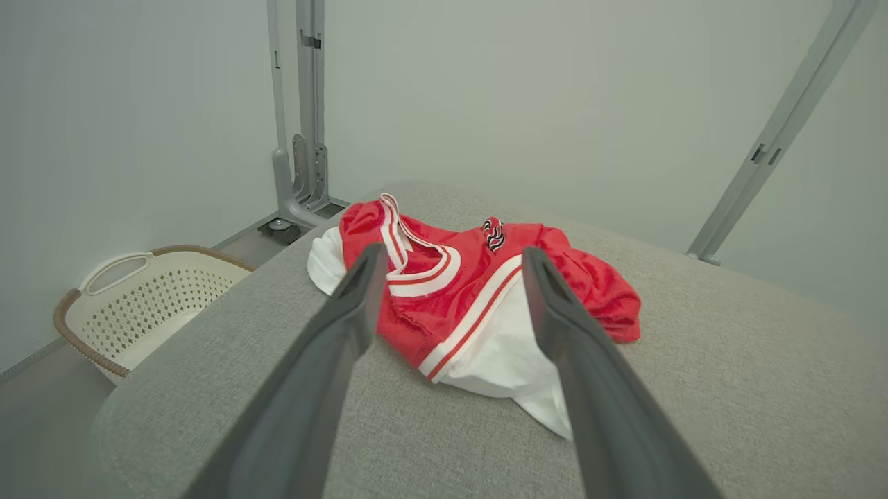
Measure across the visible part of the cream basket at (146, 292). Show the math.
Actual size: about 22.8 cm
Edges: (77, 350), (201, 247)
Apparent size = sqrt((201 - 77)^2 + (350 - 247)^2) = 161 px
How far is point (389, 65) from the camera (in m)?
0.739
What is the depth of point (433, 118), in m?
0.760
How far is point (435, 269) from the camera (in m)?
0.266
